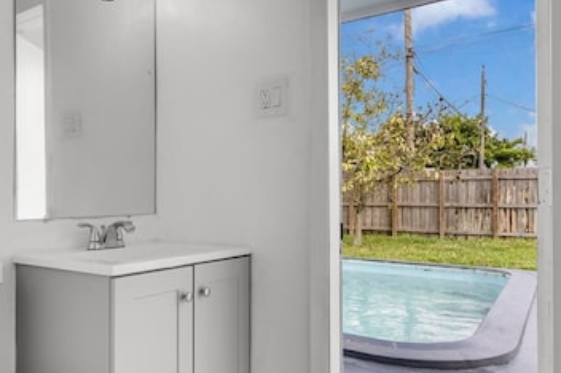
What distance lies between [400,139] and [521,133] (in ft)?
3.87

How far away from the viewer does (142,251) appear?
1.63 m

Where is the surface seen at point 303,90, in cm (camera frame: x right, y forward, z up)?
(7, 154, 30)

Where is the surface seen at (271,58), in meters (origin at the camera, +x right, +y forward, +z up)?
(-0.03, 1.61, 0.42)

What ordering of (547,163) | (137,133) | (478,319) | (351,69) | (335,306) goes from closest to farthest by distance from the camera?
(547,163)
(335,306)
(137,133)
(478,319)
(351,69)

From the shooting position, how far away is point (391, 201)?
229 inches

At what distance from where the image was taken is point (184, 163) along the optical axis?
1.81m

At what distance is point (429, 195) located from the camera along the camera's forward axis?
5.70 meters

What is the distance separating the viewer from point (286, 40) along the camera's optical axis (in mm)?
1579

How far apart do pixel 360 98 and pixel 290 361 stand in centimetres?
415

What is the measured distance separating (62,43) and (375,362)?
240 centimetres

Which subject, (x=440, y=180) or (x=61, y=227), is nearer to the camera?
(x=61, y=227)

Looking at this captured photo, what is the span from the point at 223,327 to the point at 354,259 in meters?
4.49

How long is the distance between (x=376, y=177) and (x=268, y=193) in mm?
4224

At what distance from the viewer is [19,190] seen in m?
1.41

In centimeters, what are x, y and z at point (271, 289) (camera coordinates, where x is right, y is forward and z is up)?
(-3, 161, -34)

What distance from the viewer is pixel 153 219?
184cm

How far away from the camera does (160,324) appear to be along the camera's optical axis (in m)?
1.31

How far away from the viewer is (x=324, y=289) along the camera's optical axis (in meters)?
1.50

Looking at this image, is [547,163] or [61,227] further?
[61,227]

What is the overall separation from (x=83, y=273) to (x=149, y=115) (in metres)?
0.79

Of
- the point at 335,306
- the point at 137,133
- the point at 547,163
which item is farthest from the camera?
the point at 137,133
